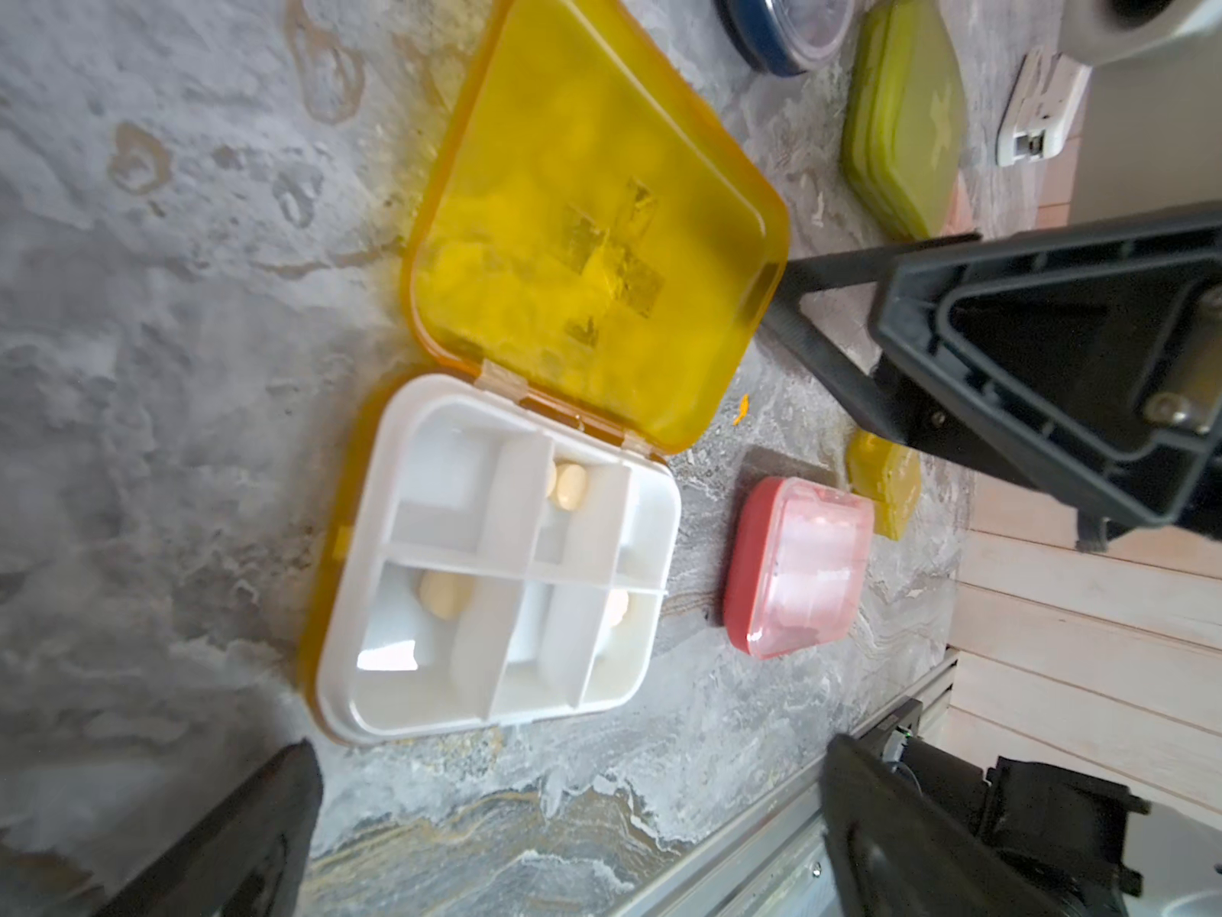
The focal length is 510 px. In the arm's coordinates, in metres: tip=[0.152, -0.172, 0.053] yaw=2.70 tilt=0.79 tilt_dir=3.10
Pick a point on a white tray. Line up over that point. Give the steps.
White tray: at (527, 660)
Going straight down, the gripper lands at: (499, 705)
Offset right in the image ≈ 0.016 m
Offset up in the image ≈ 0.000 m
Image right, in the arm's axes = (cos(yaw), sin(yaw)) = (cos(2.70), sin(2.70)) = (-0.904, 0.427)
Image up, in the arm's axes = (-sin(yaw), cos(yaw)) = (-0.427, -0.904)
Move = offset right × image right + offset up × image up = 0.016 × (-0.904, 0.427) + 0.000 × (-0.427, -0.904) = (-0.014, 0.007) m
New position = tip + move = (0.152, -0.172) + (-0.014, 0.007) = (0.138, -0.165) m
Distance to move = √((-0.014)² + 0.007²) = 0.016 m
Lined up to begin with (within 0.02 m)? 0.016 < 0.02, so yes
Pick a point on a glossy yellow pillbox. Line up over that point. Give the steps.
Glossy yellow pillbox: at (598, 253)
Going straight down, the gripper lands at: (499, 705)
Offset right in the image ≈ 0.046 m
Offset up in the image ≈ 0.095 m
Image right, in the arm's axes = (cos(yaw), sin(yaw)) = (cos(2.70), sin(2.70)) = (-0.904, 0.427)
Image up, in the arm's axes = (-sin(yaw), cos(yaw)) = (-0.427, -0.904)
Move = offset right × image right + offset up × image up = 0.046 × (-0.904, 0.427) + 0.095 × (-0.427, -0.904) = (-0.082, -0.066) m
New position = tip + move = (0.152, -0.172) + (-0.082, -0.066) = (0.070, -0.238) m
Distance to move = √((-0.082)² + (-0.066)²) = 0.105 m
Lined up to begin with (within 0.02 m)? 0.105 ≥ 0.02, so no
